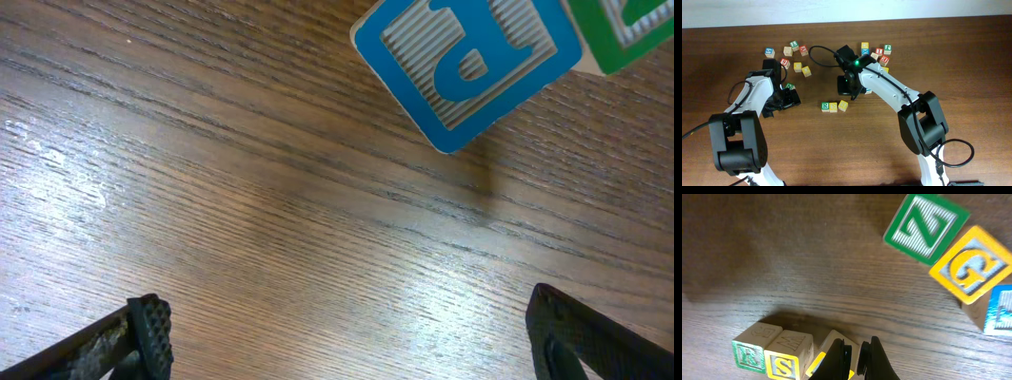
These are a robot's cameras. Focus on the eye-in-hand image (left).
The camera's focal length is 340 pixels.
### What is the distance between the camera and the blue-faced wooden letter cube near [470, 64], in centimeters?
Maybe 6.0 cm.

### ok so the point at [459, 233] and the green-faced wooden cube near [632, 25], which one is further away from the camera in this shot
The point at [459, 233] is more distant.

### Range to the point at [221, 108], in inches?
Roughly 3.8 in.

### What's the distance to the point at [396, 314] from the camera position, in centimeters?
The depth is 12.8 cm.

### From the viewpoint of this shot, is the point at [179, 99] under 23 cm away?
Yes.

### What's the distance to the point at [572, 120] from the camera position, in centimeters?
About 9.3 cm from the camera.

